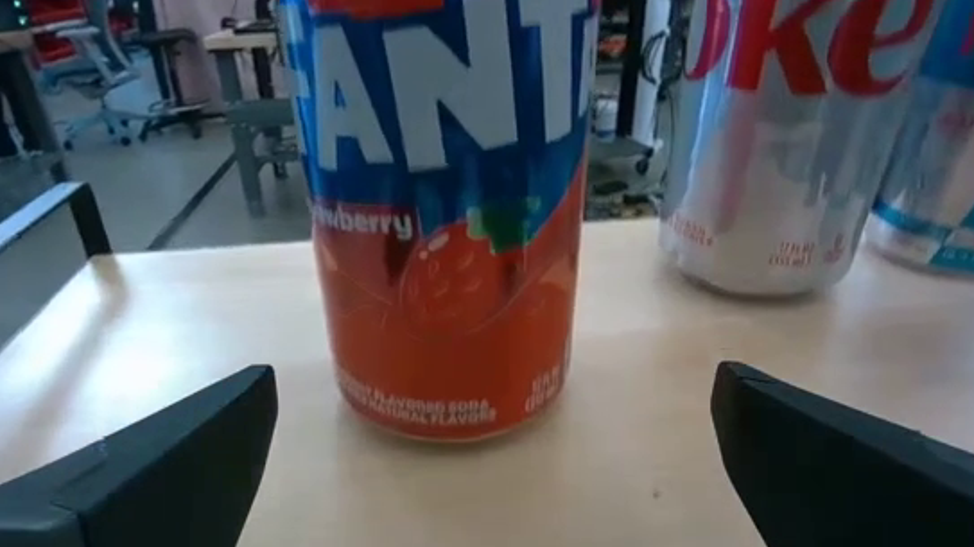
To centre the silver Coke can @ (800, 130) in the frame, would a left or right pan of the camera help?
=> right
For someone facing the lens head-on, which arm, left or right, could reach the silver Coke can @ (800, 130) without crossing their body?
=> left
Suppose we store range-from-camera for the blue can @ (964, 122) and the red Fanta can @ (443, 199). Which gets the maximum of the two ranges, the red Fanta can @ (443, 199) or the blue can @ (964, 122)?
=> the blue can
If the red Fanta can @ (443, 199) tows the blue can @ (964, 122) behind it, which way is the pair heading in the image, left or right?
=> left
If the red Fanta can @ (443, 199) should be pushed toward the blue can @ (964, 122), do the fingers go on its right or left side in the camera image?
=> left
